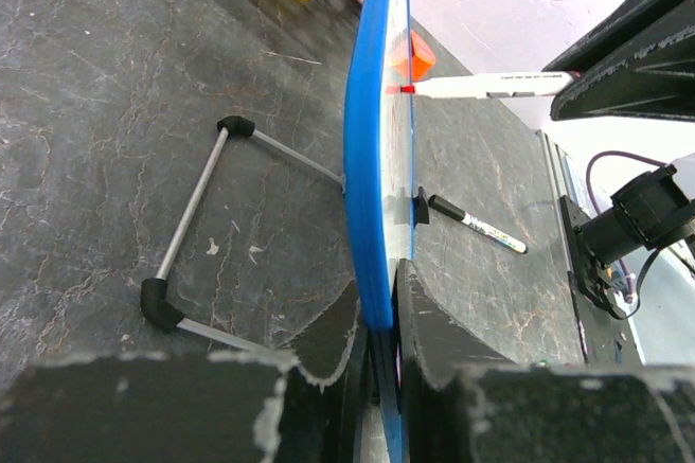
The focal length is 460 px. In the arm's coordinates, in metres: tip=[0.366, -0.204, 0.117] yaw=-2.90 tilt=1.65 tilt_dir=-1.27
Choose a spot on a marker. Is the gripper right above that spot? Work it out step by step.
Marker: pixel (439, 203)
Spot straight below the gripper: (246, 389)
Offset right in the image ≈ 0.141 m
Offset up in the image ≈ 0.213 m
Image right, in the arm's axes = (cos(yaw), sin(yaw)) = (cos(-2.90), sin(-2.90)) = (-0.971, -0.239)
Image up, in the arm's axes = (-sin(yaw), cos(yaw)) = (0.239, -0.971)
Move = offset right × image right + offset up × image up = 0.141 × (-0.971, -0.239) + 0.213 × (0.239, -0.971) = (-0.086, -0.241) m
Goal = tip + move = (0.366, -0.204) + (-0.086, -0.241) = (0.280, -0.445) m
Length of the move = √((-0.086)² + (-0.241)²) = 0.256 m
Lined up (within 0.02 m)? 0.256 ≥ 0.02, so no
